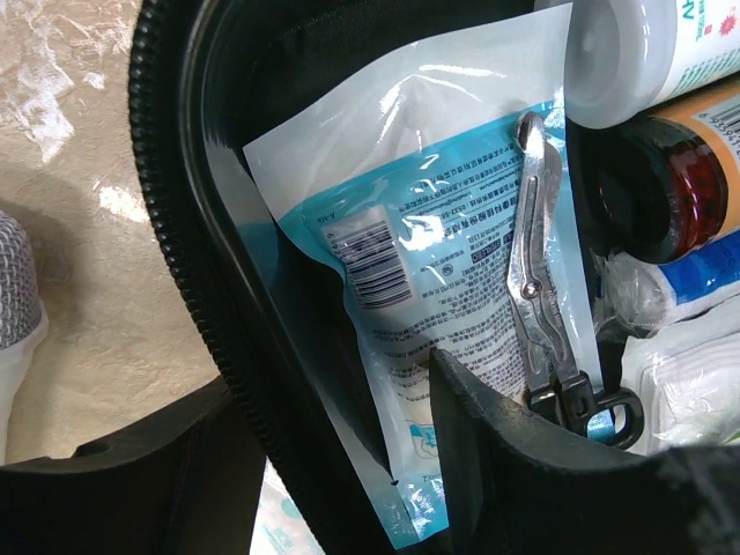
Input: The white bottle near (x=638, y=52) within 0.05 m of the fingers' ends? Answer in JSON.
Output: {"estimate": false}
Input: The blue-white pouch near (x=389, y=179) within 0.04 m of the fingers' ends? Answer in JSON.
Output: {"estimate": false}
